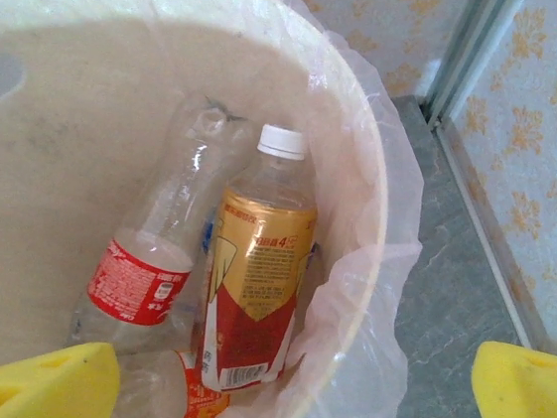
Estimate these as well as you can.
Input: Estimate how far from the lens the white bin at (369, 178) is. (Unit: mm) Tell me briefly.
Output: Roughly 158 mm.
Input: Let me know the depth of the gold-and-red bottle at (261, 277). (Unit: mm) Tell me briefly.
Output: Somewhere near 240 mm.
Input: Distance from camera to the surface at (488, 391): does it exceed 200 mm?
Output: No.
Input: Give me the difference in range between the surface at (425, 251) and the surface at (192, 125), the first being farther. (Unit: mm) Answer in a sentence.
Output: Depth difference is 173 mm.
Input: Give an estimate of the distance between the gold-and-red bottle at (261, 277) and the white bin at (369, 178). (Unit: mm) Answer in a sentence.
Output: It's about 110 mm.
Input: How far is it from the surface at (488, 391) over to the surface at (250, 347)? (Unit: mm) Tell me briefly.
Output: Roughly 190 mm.
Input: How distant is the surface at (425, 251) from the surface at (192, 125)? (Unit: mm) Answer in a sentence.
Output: I'd say 309 mm.
